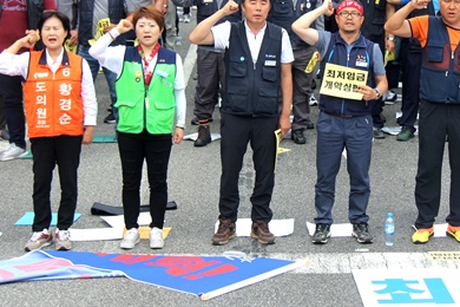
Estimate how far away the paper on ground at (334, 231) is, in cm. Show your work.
Edges: (306, 228), (352, 230)
True span ≈ 35.2 cm
Span in the image = √((352 - 306)² + (230 - 228)²) = 46 px
Focal length ≈ 950 px
Depth = focal length · true span / span in the image = 950 · 35.2 / 46 = 727.0 cm
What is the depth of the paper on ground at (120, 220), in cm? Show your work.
Edges: (99, 217), (149, 212)
True span ≈ 39.9 cm
Span in the image = √((149 - 99)² + (217 - 212)²) = 50 px
Depth = focal length · true span / span in the image = 950 · 39.9 / 50 = 758.1 cm
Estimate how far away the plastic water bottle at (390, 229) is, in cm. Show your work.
Edges: (389, 211), (389, 246)
True span ≈ 26.0 cm
Span in the image = 246 - 211 = 35 px
Depth = focal length · true span / span in the image = 950 · 26.0 / 35 = 705.7 cm
